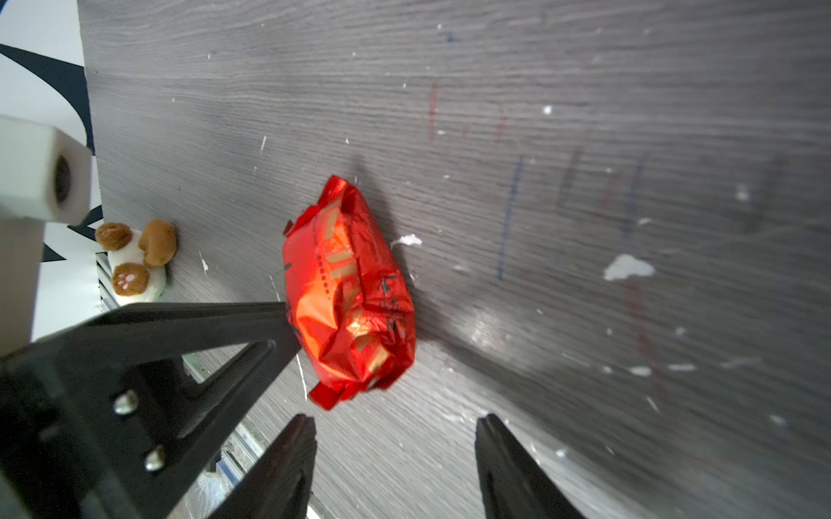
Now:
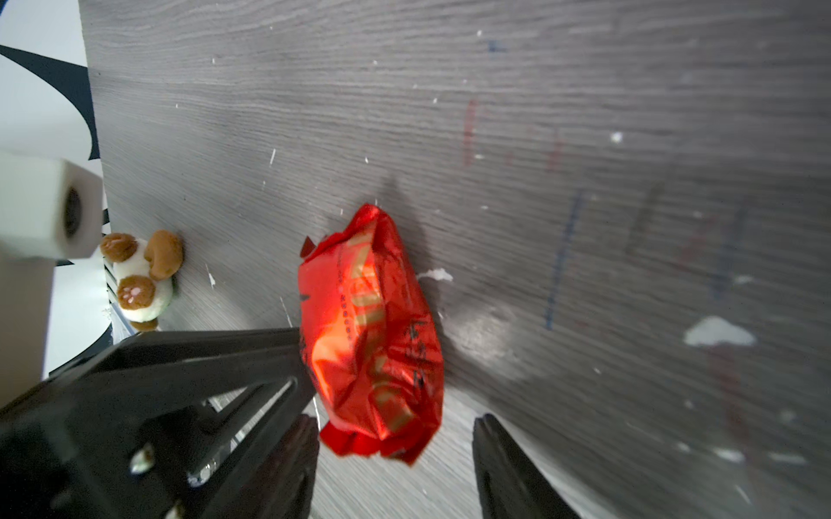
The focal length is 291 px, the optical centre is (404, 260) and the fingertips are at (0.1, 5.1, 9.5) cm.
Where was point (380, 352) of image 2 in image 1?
[357, 306]
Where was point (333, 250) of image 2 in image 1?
[311, 220]
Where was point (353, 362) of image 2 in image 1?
[332, 314]
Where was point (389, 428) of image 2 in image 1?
[368, 368]
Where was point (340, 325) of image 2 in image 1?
[318, 282]
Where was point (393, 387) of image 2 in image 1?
[370, 334]
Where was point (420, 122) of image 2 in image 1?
[392, 104]
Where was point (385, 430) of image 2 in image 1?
[365, 371]
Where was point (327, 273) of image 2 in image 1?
[306, 240]
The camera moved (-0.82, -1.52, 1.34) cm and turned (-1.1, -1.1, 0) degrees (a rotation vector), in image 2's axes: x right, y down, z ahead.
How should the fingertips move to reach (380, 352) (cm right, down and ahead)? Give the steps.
Match in image 1: (357, 306)
Lens distortion: small
Corrected for the turn = (357, 306) rotated by (1.1, 1.1, 0) degrees = (363, 300)
Parallax in y = 300 - 352 = -52 px
Pixels from centre = 300 - 260 = 40 px
Depth = (focal length * move down - pixels from centre * move ahead) / parallax = (291 * (-1.52) - 40 * 1.34) / (-52) = (-442.32 - 53.6) / (-52) = -495.92 / (-52) = 9.5 cm
Right of the camera ≈ -0.8 cm
Down from the camera ≈ 2.8 cm
From the fingertips = (right, down, depth) - fingertips = (-0.8, 2.8, 9.5) - (0.1, 5.1, 9.5) = (-0.9, -2.3, 0.0) cm
Between the fingers? no
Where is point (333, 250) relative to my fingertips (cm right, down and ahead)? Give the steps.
Match in image 1: (311, 220)
Lens distortion: small
Corrected for the turn = (311, 220) rotated by (1.1, 1.1, 0) degrees = (317, 215)
Parallax in y = 215 - 250 = -35 px
Pixels from centre = 215 - 260 = -45 px
Depth = (focal length * move down - pixels from centre * move ahead) / parallax = (291 * (-1.52) - (-45) * 1.34) / (-35) = (-442.32 - (-60.3)) / (-35) = -382.02 / (-35) = 10.9 cm
Right of the camera = (x - centre x) * depth / focal length = (333 - 404) * 10.9 / 291 = -2.7 cm
Down from the camera = (y - centre y) * depth / focal length = (250 - 260) * 10.9 / 291 = -0.4 cm
From the fingertips = (right, down, depth) - fingertips = (-2.7, -0.4, 10.9) - (0.1, 5.1, 9.5) = (-2.8, -5.5, 1.4) cm
Between the fingers? no
